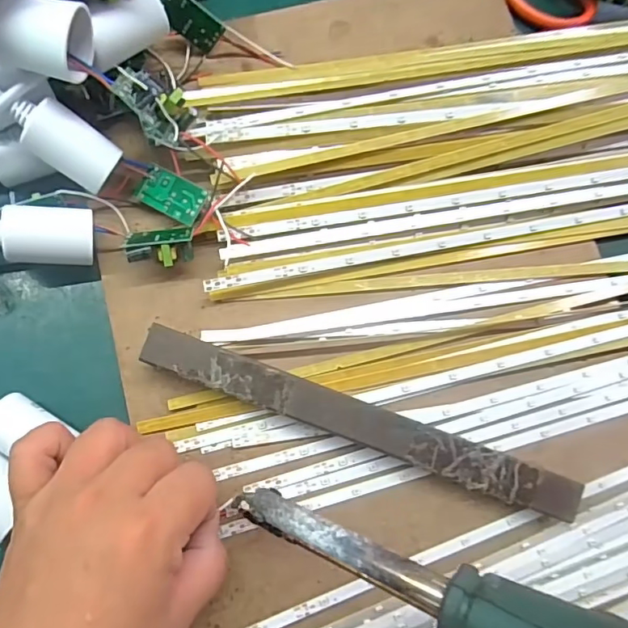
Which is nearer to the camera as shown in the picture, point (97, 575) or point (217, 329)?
point (97, 575)

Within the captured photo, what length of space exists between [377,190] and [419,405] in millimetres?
115

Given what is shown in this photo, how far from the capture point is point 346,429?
24.5 centimetres

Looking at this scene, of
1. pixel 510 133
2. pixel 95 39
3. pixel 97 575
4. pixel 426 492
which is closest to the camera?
pixel 97 575

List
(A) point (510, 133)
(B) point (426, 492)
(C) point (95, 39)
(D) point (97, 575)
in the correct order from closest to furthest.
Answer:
(D) point (97, 575) → (C) point (95, 39) → (B) point (426, 492) → (A) point (510, 133)

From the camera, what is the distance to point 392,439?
24.7cm

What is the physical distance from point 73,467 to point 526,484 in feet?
0.68

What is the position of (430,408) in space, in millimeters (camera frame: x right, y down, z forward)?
(57, 50, 270)

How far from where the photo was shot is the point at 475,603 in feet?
0.55

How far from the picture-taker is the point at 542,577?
0.827ft

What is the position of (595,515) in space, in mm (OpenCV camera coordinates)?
(134, 99, 265)

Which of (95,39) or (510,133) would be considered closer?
(95,39)

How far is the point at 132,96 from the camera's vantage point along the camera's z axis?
0.23 meters

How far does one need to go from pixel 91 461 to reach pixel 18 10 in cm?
19.2

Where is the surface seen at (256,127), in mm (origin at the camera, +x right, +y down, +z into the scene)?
(-32, -96, 268)

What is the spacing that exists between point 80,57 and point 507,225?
0.23 metres

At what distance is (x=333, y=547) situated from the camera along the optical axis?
0.641ft

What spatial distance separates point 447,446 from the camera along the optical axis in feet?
0.82

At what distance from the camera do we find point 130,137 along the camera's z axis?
0.923 feet

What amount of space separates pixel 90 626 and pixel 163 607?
30 mm

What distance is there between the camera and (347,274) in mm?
275

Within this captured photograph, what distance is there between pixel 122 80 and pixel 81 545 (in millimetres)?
202

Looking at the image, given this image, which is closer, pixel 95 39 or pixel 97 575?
pixel 97 575
